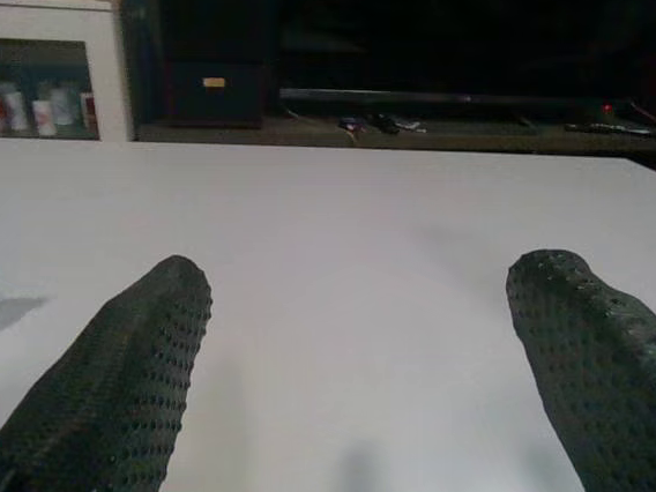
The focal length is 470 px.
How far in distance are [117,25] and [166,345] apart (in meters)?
1.086

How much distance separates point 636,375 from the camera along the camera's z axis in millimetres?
63

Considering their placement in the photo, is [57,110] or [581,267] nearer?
[581,267]

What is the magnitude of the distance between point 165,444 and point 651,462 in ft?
0.228

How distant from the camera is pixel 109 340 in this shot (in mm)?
67

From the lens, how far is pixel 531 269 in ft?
0.303

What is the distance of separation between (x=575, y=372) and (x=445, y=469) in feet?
0.497

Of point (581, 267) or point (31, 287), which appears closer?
point (581, 267)

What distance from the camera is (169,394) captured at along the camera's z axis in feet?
0.252

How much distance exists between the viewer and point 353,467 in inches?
8.07

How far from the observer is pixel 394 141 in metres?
1.151

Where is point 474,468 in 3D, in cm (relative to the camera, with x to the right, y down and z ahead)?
(6.5, 9.8, 20.7)

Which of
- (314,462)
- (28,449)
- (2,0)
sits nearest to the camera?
(28,449)

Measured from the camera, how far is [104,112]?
1019 millimetres

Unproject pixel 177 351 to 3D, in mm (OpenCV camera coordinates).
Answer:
(-26, 18, 81)

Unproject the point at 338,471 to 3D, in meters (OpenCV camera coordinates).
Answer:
(0.005, 0.098, 0.202)

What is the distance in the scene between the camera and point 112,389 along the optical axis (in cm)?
6.0

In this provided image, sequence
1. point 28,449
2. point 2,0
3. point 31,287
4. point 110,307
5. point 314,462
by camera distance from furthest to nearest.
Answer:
point 2,0
point 31,287
point 314,462
point 110,307
point 28,449

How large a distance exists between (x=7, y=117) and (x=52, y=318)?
1006 mm

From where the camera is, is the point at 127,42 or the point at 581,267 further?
the point at 127,42

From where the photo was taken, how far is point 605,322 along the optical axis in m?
0.071
